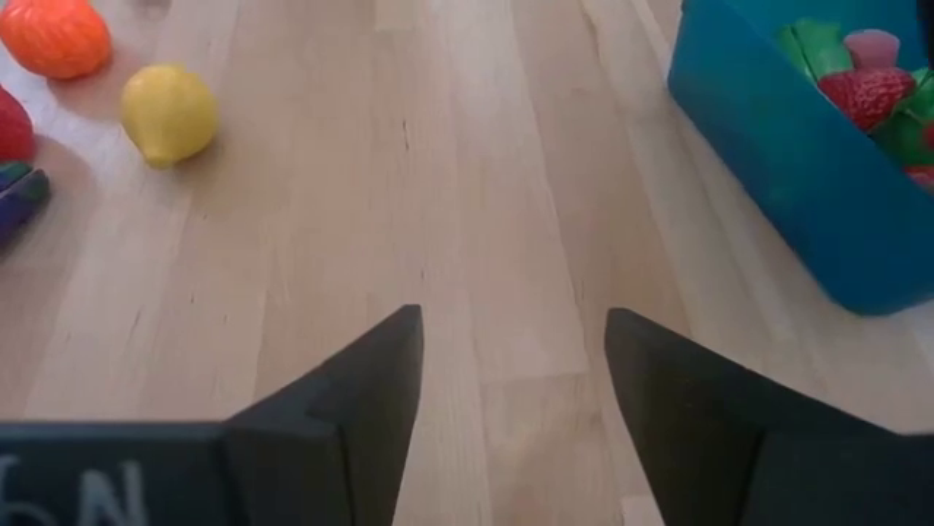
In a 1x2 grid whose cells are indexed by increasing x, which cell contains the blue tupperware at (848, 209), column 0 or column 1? column 1
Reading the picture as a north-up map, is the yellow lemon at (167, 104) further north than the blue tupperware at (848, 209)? yes
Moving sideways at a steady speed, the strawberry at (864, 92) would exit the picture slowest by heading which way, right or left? left
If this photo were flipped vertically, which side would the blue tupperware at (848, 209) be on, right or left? right
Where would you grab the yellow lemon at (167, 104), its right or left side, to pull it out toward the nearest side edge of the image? left
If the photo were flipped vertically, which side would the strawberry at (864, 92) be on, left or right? right
